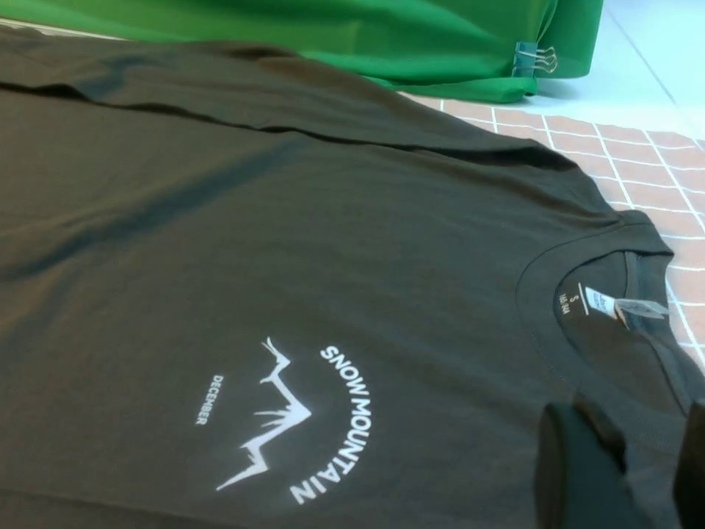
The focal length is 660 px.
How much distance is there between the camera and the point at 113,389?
30.5 cm

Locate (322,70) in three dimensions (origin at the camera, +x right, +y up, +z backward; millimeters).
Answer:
(-27, 181, -629)

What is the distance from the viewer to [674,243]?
1.549 feet

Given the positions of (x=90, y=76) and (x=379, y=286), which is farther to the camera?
(x=90, y=76)

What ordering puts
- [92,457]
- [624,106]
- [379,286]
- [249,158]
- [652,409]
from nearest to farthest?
[92,457] → [652,409] → [379,286] → [249,158] → [624,106]

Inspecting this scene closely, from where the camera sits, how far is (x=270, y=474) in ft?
0.907

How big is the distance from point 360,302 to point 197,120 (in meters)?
0.245

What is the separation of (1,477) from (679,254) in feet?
1.390

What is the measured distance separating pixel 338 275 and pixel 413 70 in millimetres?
328

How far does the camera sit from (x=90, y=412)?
293mm

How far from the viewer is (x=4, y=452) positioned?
0.272 metres

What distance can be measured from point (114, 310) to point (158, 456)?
0.318 ft

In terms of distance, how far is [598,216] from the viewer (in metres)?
0.480

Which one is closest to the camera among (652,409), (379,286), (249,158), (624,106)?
(652,409)

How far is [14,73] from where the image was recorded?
0.553 metres

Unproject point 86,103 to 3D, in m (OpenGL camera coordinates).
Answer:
(-0.205, 0.124, -0.532)

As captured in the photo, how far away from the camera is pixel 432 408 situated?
31.5cm

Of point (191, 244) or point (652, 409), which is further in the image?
point (191, 244)

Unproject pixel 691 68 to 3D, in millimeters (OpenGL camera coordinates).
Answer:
(435, 251, -841)

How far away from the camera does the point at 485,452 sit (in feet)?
0.974

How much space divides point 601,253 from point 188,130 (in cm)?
31.7

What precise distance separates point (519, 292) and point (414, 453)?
0.475 feet

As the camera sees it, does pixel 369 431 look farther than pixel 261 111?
No
